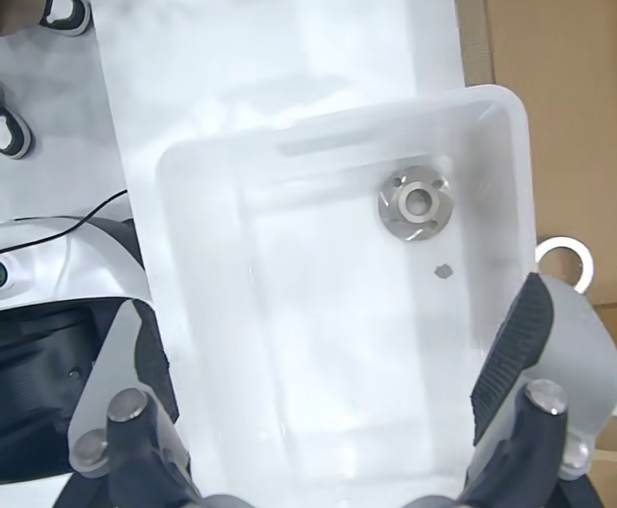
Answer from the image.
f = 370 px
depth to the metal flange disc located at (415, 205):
27 centimeters
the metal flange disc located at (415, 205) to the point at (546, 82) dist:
13 centimeters
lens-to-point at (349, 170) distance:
28 centimeters
